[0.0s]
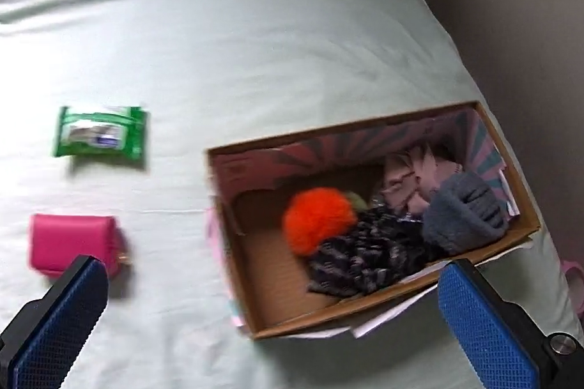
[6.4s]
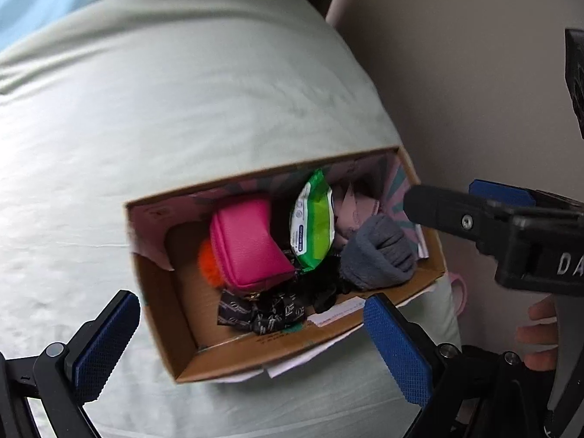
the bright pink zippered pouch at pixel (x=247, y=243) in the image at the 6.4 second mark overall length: 8.7 centimetres.
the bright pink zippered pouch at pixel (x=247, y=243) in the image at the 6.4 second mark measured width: 5.6 centimetres.
